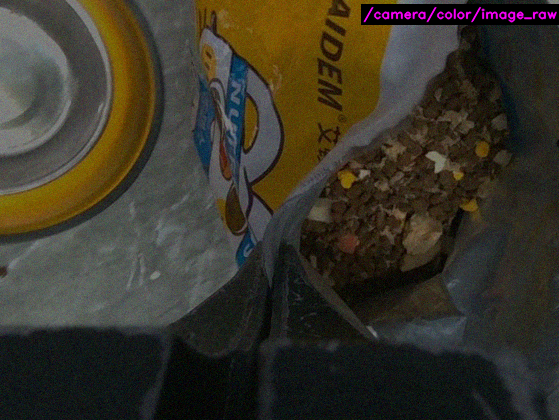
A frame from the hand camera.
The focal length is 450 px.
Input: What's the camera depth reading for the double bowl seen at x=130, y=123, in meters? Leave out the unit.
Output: 0.318
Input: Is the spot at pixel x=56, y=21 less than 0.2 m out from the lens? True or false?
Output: False.
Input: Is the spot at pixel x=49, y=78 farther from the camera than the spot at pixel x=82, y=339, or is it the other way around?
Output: spot at pixel x=49, y=78
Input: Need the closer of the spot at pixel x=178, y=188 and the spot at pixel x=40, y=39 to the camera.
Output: spot at pixel x=40, y=39
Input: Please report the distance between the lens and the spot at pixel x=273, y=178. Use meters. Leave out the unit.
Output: 0.138
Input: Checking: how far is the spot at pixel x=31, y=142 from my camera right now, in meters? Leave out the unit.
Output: 0.306
